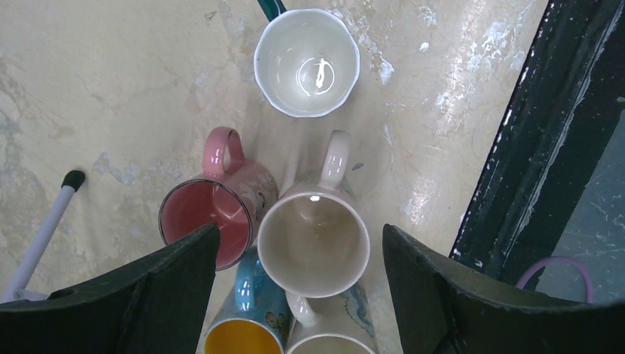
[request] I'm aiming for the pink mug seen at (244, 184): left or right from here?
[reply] Left.
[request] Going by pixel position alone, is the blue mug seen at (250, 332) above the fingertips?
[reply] No.
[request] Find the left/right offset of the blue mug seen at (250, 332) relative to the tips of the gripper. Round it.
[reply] Left by 3in.
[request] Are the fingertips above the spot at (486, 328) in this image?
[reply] Yes.
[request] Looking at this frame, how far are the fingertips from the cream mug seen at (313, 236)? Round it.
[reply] 8in.
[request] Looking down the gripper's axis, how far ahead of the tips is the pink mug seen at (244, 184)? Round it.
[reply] 5in.
